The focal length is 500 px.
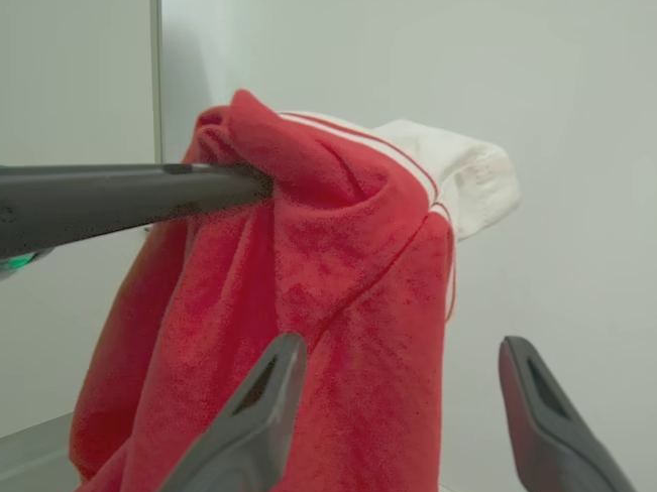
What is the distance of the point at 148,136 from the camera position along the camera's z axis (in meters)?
0.976

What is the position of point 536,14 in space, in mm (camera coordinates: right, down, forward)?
(228, -256, 550)

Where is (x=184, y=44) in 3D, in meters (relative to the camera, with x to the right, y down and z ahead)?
(-0.273, -0.381, 1.056)

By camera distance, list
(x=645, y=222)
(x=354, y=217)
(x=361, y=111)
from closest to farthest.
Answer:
(x=354, y=217) < (x=645, y=222) < (x=361, y=111)

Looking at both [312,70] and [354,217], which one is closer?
[354,217]

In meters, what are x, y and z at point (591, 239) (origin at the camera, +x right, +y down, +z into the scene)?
(0.293, -0.011, 0.522)

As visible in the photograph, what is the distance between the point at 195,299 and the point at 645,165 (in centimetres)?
50.3

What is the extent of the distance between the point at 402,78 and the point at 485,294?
0.316 meters

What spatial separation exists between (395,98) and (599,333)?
1.377ft

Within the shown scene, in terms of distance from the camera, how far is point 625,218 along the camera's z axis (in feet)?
1.622

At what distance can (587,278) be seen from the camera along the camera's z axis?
0.529m

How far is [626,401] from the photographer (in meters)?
0.504

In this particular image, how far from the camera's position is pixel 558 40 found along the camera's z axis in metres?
0.534

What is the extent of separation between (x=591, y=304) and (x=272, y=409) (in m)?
0.544

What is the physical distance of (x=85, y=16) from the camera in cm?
88.9

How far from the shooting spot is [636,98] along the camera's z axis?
479 millimetres

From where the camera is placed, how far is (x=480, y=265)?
2.087 ft

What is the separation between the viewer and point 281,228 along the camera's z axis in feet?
0.444

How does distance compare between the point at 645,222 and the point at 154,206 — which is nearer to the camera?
the point at 154,206

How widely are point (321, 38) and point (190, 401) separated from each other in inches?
30.04

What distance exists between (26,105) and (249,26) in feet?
1.215

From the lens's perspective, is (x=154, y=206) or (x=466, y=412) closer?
(x=154, y=206)

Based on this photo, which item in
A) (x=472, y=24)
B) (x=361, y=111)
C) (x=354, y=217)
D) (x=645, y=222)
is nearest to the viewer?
(x=354, y=217)
